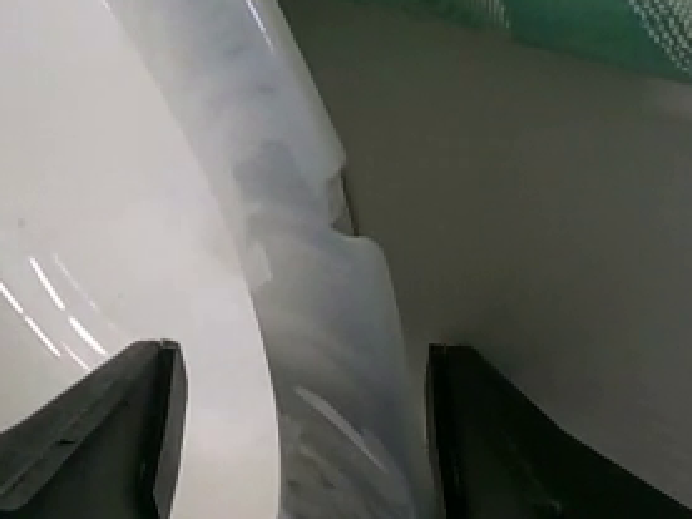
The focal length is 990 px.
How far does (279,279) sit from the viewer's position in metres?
0.10

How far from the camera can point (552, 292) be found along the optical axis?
12.8 centimetres

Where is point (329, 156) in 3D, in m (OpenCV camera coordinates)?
(-0.001, -0.009, 0.087)

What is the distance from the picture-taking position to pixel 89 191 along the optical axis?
0.19m

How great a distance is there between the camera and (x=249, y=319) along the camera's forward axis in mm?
172

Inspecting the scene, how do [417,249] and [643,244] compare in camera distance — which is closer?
[643,244]

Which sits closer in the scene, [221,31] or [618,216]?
[221,31]

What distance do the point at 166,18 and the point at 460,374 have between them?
2.48 inches

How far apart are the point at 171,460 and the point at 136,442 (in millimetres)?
26

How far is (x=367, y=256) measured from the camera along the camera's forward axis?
0.295 ft

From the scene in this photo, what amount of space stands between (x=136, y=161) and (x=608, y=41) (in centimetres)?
10.3

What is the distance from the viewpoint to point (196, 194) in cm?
16.6

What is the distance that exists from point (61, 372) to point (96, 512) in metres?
0.12

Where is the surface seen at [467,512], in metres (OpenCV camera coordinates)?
(0.014, 0.030, 0.116)

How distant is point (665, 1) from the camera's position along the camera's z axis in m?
0.08

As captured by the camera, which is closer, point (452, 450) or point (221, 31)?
point (221, 31)

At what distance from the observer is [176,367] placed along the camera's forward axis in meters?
0.15

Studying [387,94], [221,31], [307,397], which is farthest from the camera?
[387,94]

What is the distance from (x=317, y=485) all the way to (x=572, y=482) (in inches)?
1.34

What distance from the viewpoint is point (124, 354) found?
5.45 inches

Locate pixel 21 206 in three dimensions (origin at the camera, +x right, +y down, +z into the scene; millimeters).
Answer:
(-69, -11, 209)

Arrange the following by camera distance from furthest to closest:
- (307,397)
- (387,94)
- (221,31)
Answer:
(387,94) → (307,397) → (221,31)
